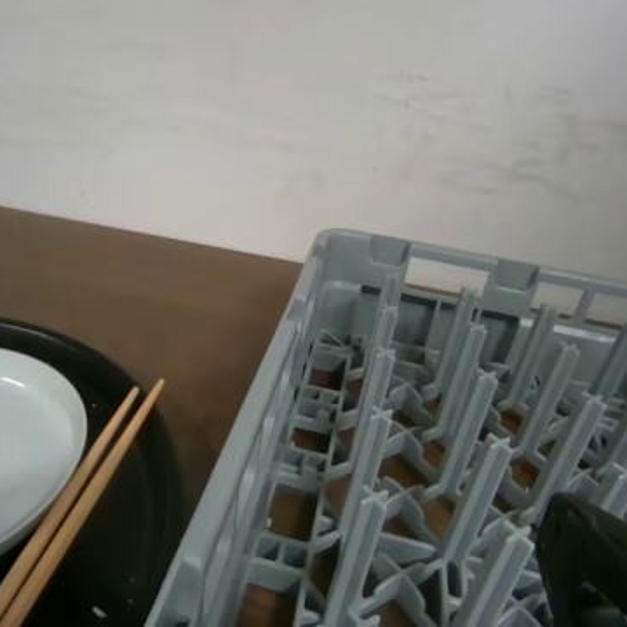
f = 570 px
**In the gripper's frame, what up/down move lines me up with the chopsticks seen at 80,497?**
down: 13.5 centimeters

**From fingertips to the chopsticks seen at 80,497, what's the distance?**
22.1 centimeters

